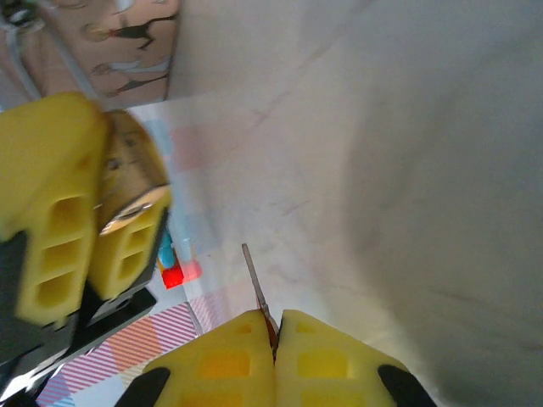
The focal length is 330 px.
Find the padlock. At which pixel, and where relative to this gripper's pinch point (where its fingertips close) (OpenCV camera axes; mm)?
[131, 180], offset (-39, -42, -1)

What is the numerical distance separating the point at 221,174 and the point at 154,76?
7.7cm

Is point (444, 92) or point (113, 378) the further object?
point (113, 378)

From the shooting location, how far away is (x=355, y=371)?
0.062 m

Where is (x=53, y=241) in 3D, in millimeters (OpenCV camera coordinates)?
(-55, 9, 85)

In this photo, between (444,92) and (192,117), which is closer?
(444,92)

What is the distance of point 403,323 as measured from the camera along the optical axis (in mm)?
67

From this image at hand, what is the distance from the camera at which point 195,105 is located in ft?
0.526

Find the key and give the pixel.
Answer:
[254,284]

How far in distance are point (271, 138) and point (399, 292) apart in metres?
0.054

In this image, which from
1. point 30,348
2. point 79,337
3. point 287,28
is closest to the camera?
point 287,28

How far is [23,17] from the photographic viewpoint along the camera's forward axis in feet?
0.379

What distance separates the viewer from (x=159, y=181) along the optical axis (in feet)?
0.315

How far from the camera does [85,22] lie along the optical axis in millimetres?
127

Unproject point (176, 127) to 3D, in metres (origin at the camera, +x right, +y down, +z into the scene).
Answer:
(-0.060, -0.051, 0.220)

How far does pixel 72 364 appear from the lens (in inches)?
24.14

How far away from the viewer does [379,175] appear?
6.0 cm

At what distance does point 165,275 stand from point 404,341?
1.698ft

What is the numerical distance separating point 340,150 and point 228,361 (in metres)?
0.051
